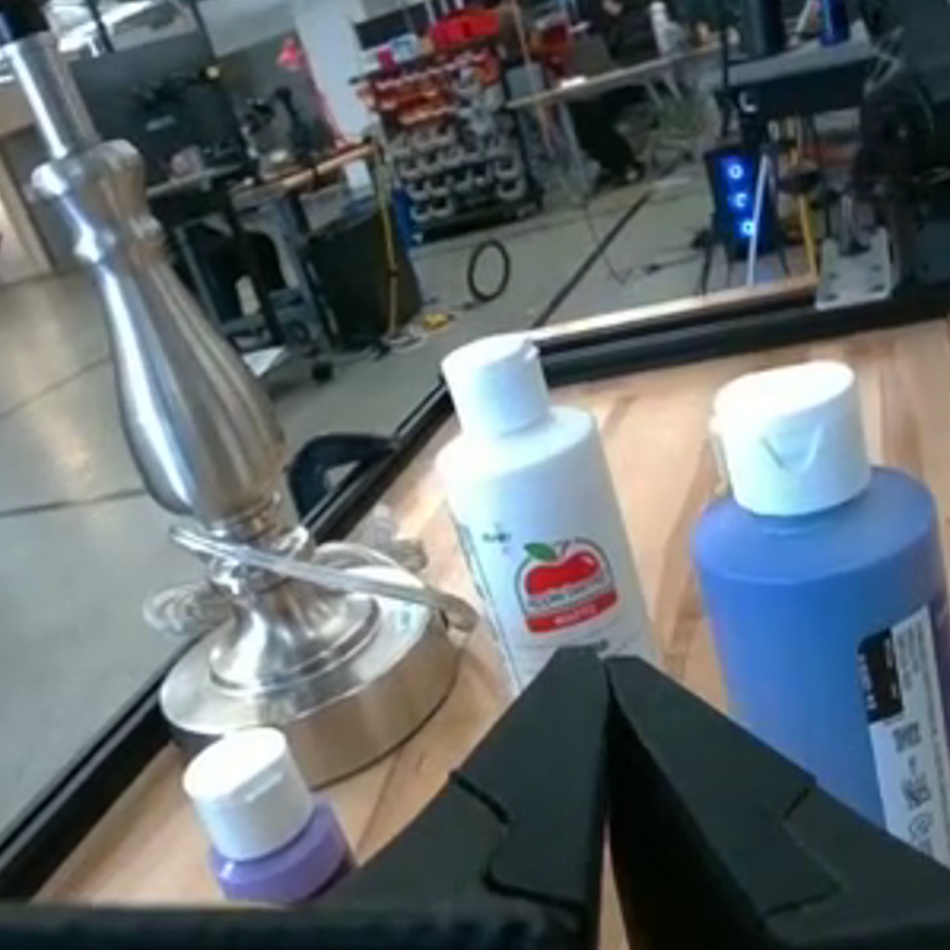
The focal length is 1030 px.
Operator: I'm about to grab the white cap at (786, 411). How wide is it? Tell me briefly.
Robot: Around 3.0 centimetres across.
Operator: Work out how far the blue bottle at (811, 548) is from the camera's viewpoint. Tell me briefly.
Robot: The depth is 21.1 centimetres.
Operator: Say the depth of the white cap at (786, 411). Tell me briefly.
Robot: The white cap at (786, 411) sits about 20.8 centimetres away.
